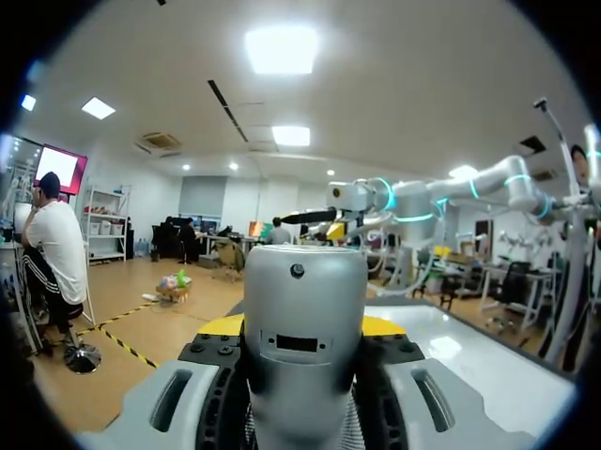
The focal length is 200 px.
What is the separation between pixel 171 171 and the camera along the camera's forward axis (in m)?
4.38

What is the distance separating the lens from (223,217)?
489.5 centimetres

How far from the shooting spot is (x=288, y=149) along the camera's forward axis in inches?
143.86

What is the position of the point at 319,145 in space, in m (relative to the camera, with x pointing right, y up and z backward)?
(0.262, 1.581, -3.392)

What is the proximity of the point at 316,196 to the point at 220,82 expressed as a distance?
3.64m

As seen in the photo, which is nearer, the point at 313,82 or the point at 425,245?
the point at 425,245

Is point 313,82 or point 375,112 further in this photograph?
point 375,112

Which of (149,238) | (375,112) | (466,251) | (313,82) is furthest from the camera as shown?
(149,238)

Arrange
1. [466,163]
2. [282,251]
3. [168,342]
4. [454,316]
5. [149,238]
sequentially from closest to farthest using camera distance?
[282,251] → [454,316] → [168,342] → [466,163] → [149,238]

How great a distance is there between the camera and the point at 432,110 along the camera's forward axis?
172.6 cm

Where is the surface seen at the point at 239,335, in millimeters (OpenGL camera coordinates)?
(-29, -46, -76)

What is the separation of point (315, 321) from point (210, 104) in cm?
296.7

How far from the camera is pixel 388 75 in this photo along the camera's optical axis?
55.41 inches

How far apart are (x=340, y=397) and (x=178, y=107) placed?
3.22 m

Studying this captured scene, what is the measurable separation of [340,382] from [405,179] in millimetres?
4741

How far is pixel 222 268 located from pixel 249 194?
203.1cm

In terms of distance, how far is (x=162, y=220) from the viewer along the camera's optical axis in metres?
4.46

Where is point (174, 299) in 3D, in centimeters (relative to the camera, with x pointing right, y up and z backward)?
(-165.6, -85.4, -201.1)

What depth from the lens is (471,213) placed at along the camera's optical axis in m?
3.96

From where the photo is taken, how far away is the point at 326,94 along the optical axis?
192.9 centimetres

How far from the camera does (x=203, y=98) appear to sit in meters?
1.91

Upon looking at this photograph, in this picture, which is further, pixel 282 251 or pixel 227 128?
pixel 227 128

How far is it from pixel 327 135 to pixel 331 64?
1571mm
